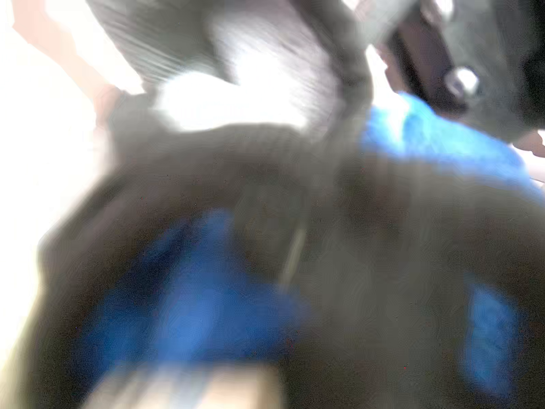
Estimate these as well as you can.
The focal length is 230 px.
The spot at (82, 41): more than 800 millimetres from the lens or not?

no

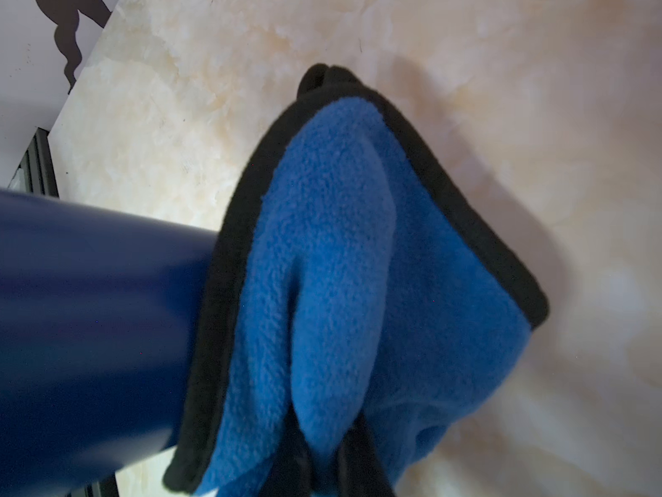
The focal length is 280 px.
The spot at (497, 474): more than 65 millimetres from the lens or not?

yes

